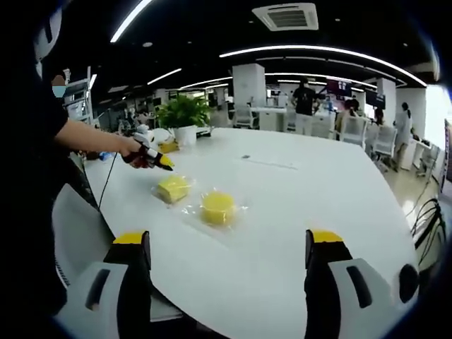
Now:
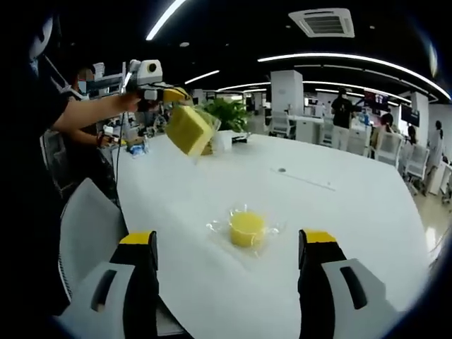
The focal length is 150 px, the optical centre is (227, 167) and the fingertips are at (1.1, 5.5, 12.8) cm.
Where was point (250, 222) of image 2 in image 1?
[219, 201]
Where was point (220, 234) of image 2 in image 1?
[195, 217]
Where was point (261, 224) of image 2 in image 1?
[231, 202]
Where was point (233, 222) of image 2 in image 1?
[204, 204]
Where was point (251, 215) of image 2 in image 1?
[221, 195]
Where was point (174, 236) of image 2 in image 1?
[154, 225]
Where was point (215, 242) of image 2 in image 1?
[191, 224]
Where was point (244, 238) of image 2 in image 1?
[216, 216]
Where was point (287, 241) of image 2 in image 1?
[257, 215]
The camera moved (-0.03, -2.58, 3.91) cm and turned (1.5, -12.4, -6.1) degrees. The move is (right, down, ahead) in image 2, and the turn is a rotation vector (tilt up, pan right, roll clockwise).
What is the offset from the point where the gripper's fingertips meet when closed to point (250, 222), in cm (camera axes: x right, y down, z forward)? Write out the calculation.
Match in image 1: (219, 201)
Lens distortion: too large to triangulate
Depth ≈ 30.0 cm
Right of the camera ≈ 4.9 cm
Down from the camera ≈ 11.9 cm
Offset = (right, down, depth) − fingertips = (4.9, 11.9, 30.0) − (1.1, 5.5, 12.8) = (3.8, 6.4, 17.2) cm
Between the fingers? no
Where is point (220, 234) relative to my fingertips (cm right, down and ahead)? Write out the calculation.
Match in image 1: (195, 217)
Lens distortion: too large to triangulate
Depth ≈ 32.2 cm
Right of the camera ≈ -1.5 cm
Down from the camera ≈ 15.8 cm
Offset = (right, down, depth) − fingertips = (-1.5, 15.8, 32.2) − (1.1, 5.5, 12.8) = (-2.6, 10.3, 19.4) cm
Between the fingers? no
